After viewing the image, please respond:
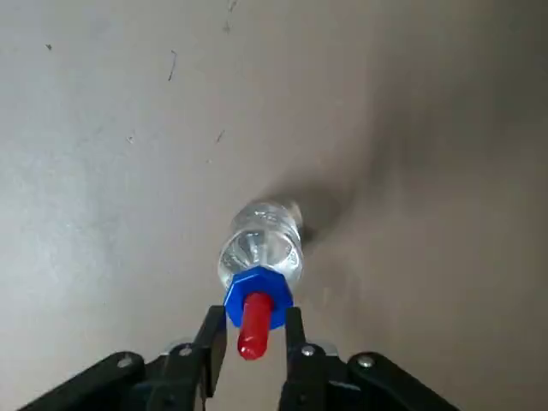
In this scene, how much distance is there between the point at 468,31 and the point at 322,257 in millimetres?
197

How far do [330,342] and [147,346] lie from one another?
168 mm

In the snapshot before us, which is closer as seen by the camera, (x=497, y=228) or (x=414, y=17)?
(x=414, y=17)

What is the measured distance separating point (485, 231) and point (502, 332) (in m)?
0.106

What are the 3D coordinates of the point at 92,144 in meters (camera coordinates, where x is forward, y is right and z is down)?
(0.248, -0.137, -0.047)

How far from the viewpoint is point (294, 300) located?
29.1 cm

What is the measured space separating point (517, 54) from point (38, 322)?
44.1cm

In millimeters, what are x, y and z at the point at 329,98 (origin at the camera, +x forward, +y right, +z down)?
(241, 39, -79)

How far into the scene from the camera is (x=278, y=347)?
1.000ft

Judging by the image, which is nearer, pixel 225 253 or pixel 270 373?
pixel 225 253

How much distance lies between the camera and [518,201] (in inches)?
10.50

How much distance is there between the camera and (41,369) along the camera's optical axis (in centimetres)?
30.7

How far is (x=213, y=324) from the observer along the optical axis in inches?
5.17

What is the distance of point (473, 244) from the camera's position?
0.910 feet

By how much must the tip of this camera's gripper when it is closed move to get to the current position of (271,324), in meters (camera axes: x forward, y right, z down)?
(0.016, 0.007, 0.006)

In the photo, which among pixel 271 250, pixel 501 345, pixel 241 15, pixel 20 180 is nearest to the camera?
pixel 271 250

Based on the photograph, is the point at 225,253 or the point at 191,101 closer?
the point at 225,253

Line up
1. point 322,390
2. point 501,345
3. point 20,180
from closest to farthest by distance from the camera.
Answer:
point 322,390, point 20,180, point 501,345

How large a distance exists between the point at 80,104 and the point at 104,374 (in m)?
0.211

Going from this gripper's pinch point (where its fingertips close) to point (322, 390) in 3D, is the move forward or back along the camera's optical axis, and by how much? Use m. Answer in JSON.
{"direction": "back", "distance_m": 0.073}

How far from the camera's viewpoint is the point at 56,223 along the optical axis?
26.6cm

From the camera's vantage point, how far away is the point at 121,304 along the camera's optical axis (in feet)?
0.947

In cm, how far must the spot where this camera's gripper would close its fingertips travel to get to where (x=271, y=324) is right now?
1.9

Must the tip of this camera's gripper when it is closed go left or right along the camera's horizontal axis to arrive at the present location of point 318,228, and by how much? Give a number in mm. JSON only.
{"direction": "right", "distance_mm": 44}

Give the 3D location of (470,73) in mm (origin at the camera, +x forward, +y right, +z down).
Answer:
(237, 141, -97)

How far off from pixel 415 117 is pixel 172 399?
9.43 inches

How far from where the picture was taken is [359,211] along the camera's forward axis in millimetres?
267
